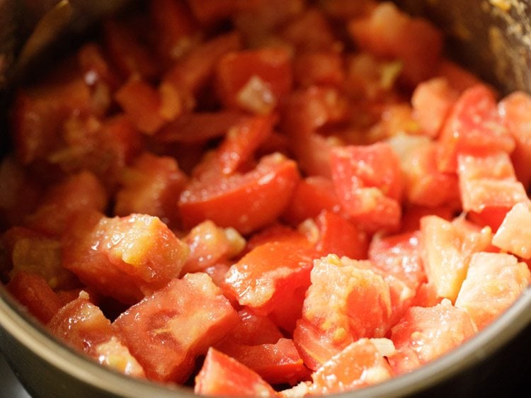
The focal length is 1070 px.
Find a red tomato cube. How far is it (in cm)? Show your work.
Location: (177, 326)
Edge pixels: (136, 356), (222, 294)
Span in the image = sqrt((222 - 136)^2 + (356 - 294)^2) = 106 px
Real span: about 2.8 cm
Depth = focal length * real span / span in the image = 1070 * 2.8 / 106 = 28.3 cm
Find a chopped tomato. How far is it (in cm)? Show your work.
Location: (123, 253)
Edge pixels: (64, 245), (184, 262)
Span in the image = sqrt((184 - 64)^2 + (262 - 245)^2) = 121 px
Real span: about 3.3 cm
Depth = focal length * real span / span in the image = 1070 * 3.3 / 121 = 29.2 cm
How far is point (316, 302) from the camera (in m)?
0.284
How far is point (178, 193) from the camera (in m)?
0.337
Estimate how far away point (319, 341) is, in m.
0.280
